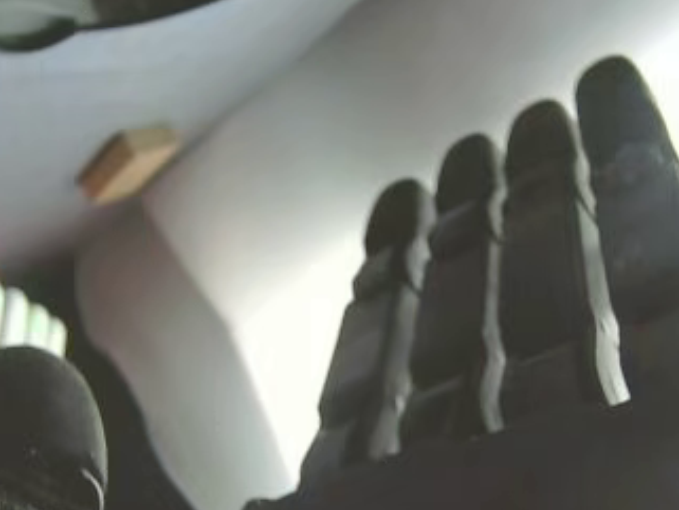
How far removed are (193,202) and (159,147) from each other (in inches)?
3.70

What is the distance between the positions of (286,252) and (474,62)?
167mm

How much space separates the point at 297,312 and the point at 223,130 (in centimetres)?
11.9

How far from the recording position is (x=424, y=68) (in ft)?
1.160

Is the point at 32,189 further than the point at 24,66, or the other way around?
the point at 32,189

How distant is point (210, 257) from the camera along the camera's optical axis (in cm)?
47.4

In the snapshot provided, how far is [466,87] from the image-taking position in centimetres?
34.6

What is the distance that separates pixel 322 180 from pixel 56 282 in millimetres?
274

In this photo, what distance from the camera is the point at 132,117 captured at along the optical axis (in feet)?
1.151

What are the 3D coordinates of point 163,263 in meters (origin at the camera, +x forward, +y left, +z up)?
(0.498, 0.122, -0.007)

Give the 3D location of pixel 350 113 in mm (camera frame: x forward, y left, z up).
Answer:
(384, -6, 75)

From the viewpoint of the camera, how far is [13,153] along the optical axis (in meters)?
0.325

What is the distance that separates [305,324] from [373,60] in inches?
6.76

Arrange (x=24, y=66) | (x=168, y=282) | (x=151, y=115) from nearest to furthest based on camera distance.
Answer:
1. (x=24, y=66)
2. (x=151, y=115)
3. (x=168, y=282)

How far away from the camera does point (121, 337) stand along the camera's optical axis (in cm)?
52.3

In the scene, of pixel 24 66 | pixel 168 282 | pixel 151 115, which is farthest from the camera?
pixel 168 282

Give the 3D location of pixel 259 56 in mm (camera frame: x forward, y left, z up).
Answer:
(358, 39, 96)

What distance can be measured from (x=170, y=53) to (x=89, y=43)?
0.045 metres

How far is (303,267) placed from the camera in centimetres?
43.8

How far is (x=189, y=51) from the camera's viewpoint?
31.3cm

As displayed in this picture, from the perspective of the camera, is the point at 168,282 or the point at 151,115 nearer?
the point at 151,115

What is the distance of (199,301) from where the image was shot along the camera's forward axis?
0.490 meters
